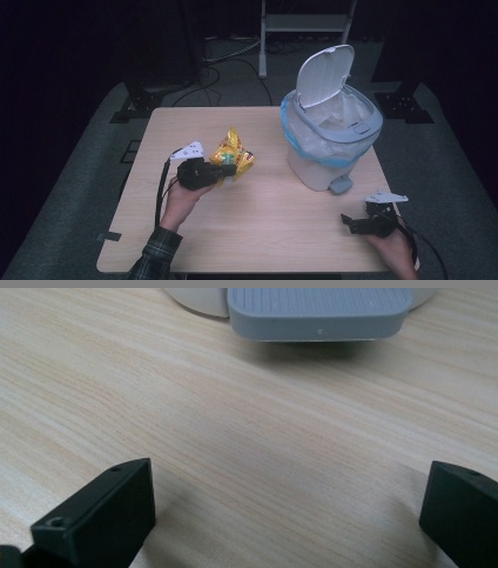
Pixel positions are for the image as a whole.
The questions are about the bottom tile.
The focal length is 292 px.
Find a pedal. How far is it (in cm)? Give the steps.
Position in the image: (319, 311)
Opposite edges: (231, 315), (406, 315)
Apparent size = 406 - 231 = 175 px
True size ≈ 6.1 cm
Depth = focal length × true size / apparent size = 292 × 6.1 / 175 = 10.2 cm
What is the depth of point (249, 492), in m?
0.10
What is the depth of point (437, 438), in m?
0.12
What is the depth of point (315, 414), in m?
0.12
